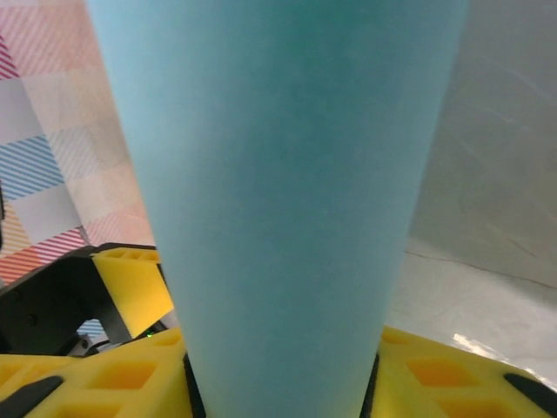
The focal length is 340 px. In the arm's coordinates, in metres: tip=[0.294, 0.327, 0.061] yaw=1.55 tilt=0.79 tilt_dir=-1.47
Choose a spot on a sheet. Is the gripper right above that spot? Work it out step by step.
Sheet: at (278, 174)
Going straight down, the gripper lands at: (378, 255)
Gap right in the picture ~ 0.017 m, ignoring height (the point only appears left of the landing spot because of the viewpoint)
Gap up in the picture ~ 0.059 m
Picture right, in the arm's axes = (cos(yaw), sin(yaw)) = (cos(1.55), sin(1.55)) = (0.021, 1.000)
Picture up, in the arm's axes = (-sin(yaw), cos(yaw)) = (-1.000, 0.021)
Move = gap right * picture right + gap up * picture up = 0.017 * (0.021, 1.000) + 0.059 * (-1.000, 0.021) = (-0.059, 0.018) m
New position = tip + move = (0.294, 0.327) + (-0.059, 0.018) = (0.235, 0.345) m
Length of the move = sqrt((-0.059)**2 + 0.018**2) = 0.062 m
Lined up (within 0.02 m)? 0.062 >= 0.02, so no
